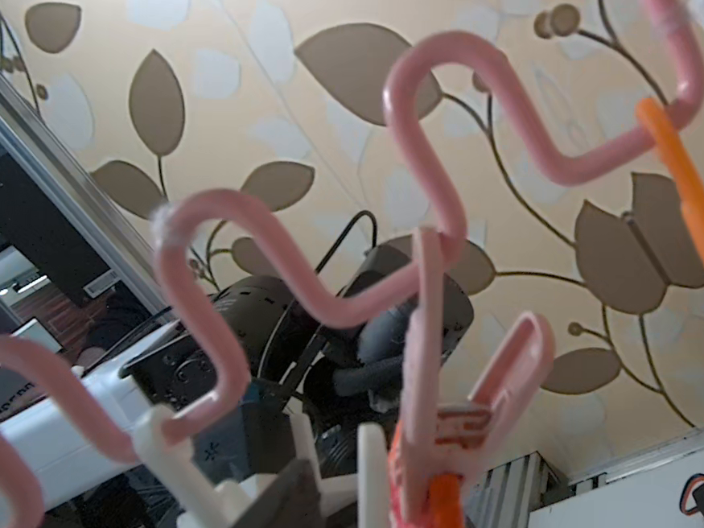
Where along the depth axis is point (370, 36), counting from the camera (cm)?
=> 53.3 centimetres.
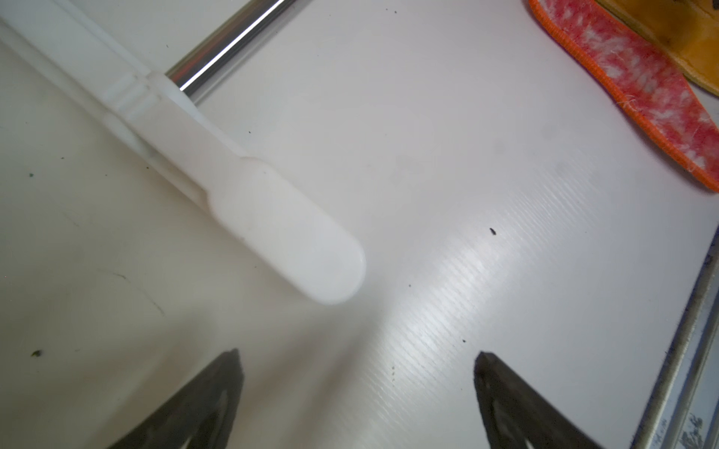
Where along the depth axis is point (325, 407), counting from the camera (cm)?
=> 13.3 centimetres.
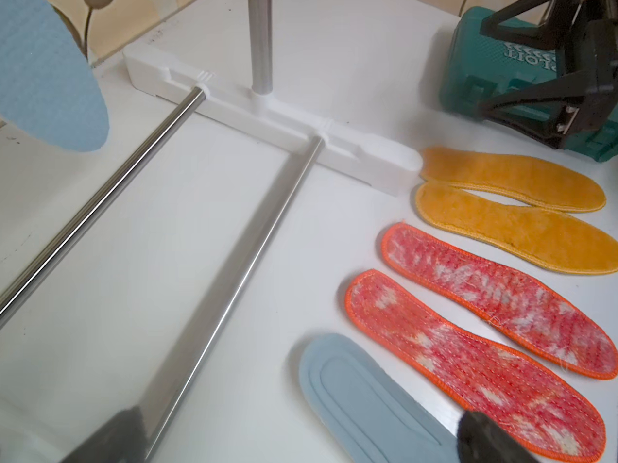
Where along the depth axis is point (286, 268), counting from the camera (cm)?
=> 32.6 centimetres.
